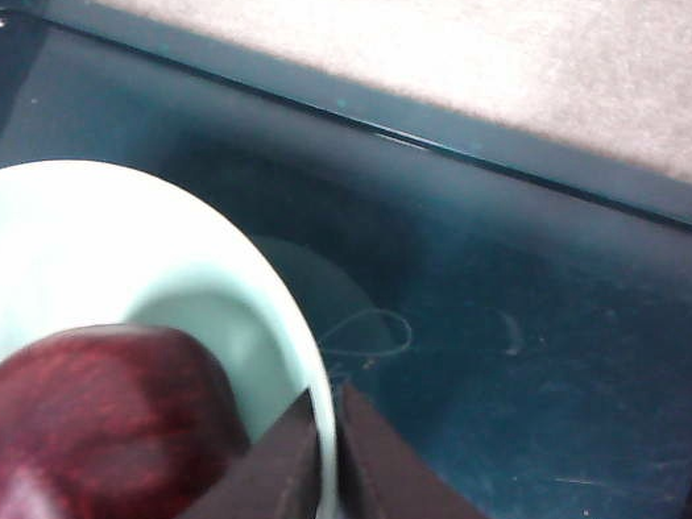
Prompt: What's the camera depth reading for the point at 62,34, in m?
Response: 0.184 metres

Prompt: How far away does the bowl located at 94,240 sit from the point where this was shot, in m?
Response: 0.136 metres

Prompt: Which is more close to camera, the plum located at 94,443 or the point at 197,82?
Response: the plum located at 94,443

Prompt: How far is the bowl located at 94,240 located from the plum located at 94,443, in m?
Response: 0.049 metres

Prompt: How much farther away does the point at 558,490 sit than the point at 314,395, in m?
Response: 0.044 metres

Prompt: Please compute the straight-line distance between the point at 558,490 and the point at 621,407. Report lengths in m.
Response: 0.025 metres

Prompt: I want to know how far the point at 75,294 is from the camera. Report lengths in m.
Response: 0.145 metres

